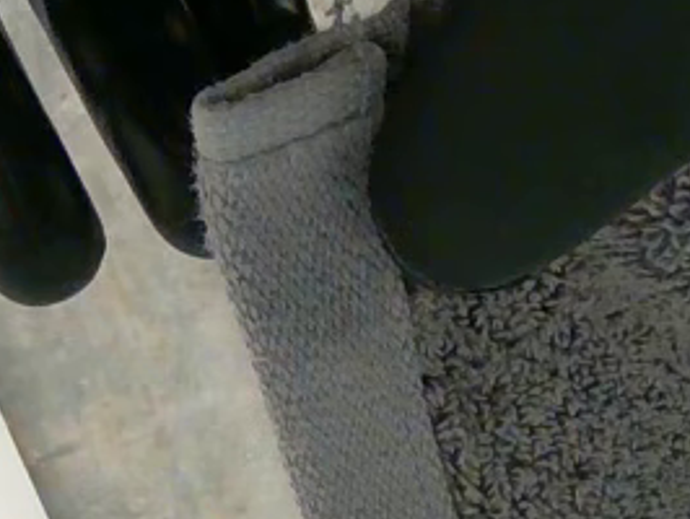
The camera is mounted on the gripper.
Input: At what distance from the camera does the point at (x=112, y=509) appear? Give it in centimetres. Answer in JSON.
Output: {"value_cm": 66.7}
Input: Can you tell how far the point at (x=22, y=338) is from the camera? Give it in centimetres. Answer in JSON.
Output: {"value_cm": 66.1}
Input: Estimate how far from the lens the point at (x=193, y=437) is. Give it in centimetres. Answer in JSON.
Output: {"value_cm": 66.3}
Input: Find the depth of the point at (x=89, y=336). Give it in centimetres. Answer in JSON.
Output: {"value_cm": 66.0}
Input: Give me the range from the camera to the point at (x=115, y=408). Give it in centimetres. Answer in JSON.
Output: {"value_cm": 66.3}
